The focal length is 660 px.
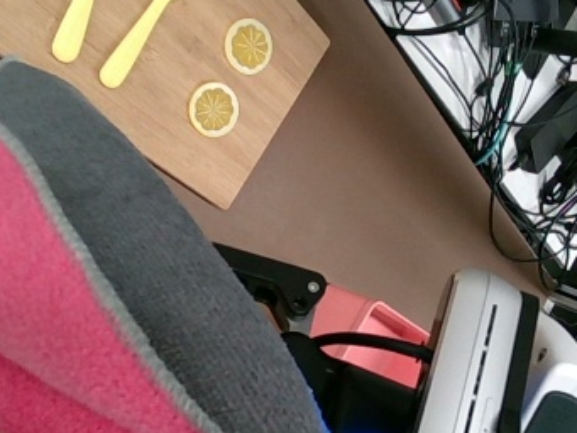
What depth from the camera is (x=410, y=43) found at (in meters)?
0.90

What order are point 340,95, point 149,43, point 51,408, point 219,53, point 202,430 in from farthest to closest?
point 340,95 > point 219,53 > point 149,43 > point 51,408 > point 202,430

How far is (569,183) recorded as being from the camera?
4.033 feet

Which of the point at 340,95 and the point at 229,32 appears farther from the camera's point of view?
the point at 340,95

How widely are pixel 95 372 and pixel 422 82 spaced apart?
33.58 inches

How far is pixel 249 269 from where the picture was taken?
0.950 feet

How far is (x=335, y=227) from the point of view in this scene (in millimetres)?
910

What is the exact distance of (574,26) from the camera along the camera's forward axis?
3.768 ft

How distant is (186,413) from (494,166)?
1043 millimetres

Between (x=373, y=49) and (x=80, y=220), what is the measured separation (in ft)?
2.42

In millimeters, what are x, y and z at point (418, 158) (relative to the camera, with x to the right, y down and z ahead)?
(197, -88, 979)

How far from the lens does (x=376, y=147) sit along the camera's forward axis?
36.06 inches

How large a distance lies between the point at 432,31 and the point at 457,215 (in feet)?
1.07

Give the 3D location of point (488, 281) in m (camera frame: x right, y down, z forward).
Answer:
(0.077, 0.025, 0.245)

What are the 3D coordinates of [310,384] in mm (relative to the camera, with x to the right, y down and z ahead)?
(8, 63, 242)

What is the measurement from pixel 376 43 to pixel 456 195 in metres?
0.32

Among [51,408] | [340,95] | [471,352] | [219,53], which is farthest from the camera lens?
[340,95]

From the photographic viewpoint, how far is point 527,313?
0.784 feet

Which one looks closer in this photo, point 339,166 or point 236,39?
point 236,39

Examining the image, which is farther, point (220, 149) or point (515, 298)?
point (220, 149)

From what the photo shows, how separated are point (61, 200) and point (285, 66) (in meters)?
0.63

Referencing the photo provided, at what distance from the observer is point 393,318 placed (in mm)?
939

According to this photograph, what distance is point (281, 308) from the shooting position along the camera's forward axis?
0.29 metres
